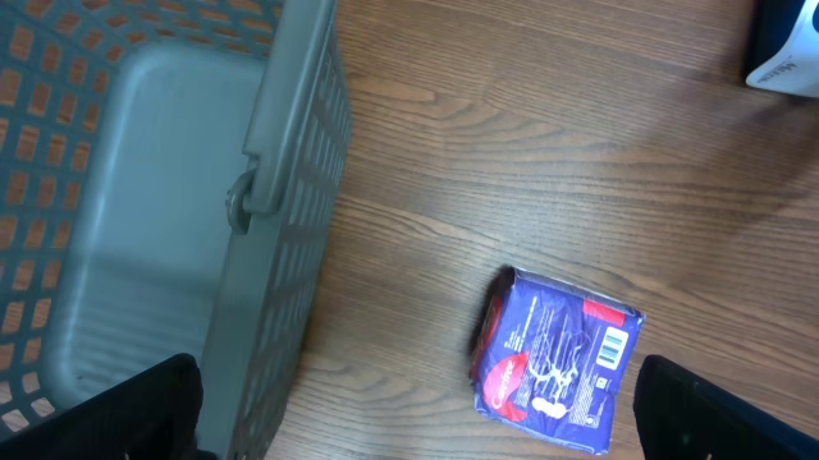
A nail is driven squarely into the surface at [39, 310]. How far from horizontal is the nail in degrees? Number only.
6
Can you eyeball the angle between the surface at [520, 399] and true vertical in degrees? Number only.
86
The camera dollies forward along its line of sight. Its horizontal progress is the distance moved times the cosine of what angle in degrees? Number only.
87
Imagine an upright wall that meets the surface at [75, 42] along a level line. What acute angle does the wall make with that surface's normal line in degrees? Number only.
84
